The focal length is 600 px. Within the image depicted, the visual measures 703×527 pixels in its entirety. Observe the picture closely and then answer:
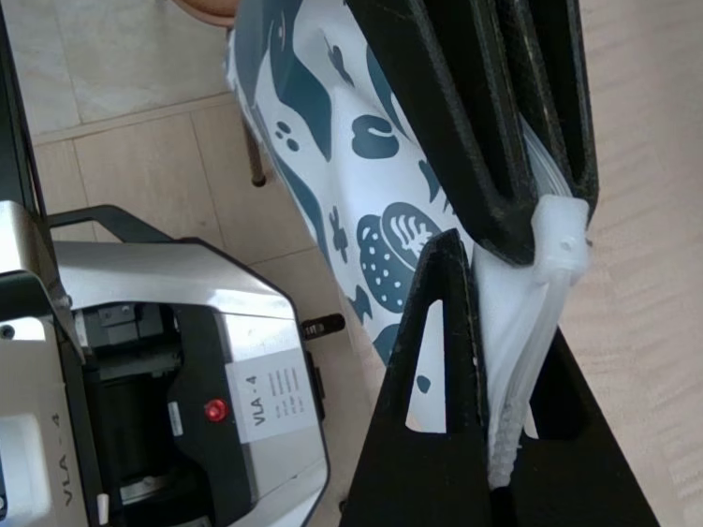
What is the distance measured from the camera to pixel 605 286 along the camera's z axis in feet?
0.96

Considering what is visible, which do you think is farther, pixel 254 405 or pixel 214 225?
pixel 214 225

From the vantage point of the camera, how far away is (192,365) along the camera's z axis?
831 mm

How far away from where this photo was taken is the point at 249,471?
0.80m

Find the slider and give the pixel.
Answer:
(561, 227)

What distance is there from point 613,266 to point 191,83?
1.11 m

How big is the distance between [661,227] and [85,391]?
45.0cm

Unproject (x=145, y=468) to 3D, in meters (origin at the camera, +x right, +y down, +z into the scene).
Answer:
(-0.279, 0.280, 0.855)

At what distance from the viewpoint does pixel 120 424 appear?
87.0 cm

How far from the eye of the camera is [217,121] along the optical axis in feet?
4.03

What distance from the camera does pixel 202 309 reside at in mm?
845

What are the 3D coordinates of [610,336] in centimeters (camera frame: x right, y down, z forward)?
(12.9, 3.6, 28.7)

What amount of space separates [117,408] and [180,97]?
0.65 m

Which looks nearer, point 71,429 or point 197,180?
point 71,429

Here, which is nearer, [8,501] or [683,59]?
[683,59]

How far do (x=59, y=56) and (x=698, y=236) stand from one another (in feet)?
4.28

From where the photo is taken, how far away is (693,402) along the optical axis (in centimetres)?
27.6

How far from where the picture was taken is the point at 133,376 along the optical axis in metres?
0.90
